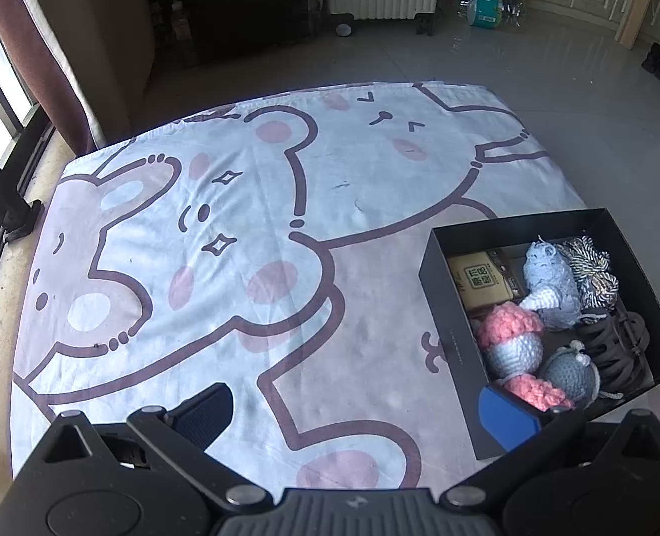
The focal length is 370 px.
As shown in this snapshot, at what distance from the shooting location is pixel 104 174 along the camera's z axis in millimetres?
457

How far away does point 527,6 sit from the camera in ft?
4.366

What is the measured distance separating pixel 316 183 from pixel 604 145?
80.9cm

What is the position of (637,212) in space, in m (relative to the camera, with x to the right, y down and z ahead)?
(0.665, -0.141, 0.607)

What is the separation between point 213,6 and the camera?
0.820 metres

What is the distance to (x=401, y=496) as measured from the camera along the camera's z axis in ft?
0.187

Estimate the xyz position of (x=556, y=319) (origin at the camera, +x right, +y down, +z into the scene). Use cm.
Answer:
(19.5, 4.2, 27.8)

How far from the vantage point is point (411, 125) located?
0.465 metres

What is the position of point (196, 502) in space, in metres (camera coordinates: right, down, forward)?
(-0.025, 0.041, 0.055)

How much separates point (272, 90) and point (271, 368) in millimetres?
771

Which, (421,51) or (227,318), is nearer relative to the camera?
(227,318)

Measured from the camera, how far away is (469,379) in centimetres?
24.6

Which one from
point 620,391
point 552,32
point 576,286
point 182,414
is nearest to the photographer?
point 182,414

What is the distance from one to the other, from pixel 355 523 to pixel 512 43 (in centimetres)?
146.5

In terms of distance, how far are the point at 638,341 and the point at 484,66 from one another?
0.971 metres

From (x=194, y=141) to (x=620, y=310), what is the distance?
1.751 ft

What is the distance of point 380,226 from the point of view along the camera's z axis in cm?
37.0

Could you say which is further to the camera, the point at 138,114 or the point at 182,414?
the point at 138,114

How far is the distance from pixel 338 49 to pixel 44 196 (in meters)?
0.857

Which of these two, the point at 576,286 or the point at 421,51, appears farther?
the point at 421,51

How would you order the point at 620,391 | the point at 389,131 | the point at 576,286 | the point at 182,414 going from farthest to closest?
the point at 389,131, the point at 576,286, the point at 620,391, the point at 182,414

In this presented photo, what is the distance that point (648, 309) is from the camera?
0.246 meters

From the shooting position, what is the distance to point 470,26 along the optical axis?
3.624 feet
